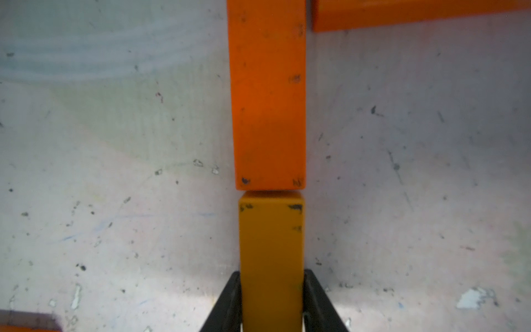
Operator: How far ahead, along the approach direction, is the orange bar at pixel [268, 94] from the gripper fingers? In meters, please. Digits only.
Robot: 0.012
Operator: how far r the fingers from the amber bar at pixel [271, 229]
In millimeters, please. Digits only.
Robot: 33
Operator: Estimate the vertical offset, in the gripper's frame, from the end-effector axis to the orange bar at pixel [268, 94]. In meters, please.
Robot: up by 0.081
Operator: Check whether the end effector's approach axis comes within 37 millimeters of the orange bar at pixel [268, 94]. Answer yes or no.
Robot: No.
